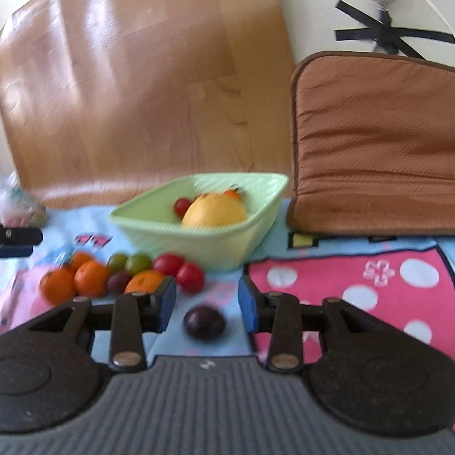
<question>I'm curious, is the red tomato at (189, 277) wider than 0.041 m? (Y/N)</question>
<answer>N.</answer>
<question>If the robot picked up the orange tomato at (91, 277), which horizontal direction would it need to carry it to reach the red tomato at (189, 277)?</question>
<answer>Right.</answer>
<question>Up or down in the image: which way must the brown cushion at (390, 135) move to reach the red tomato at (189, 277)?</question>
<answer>Down.</answer>
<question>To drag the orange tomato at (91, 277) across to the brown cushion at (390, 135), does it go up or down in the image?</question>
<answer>Up.</answer>
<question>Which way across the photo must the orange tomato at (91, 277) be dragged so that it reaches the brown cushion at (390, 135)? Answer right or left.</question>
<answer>Right.</answer>
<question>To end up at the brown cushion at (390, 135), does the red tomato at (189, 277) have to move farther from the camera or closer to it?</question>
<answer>Farther.</answer>
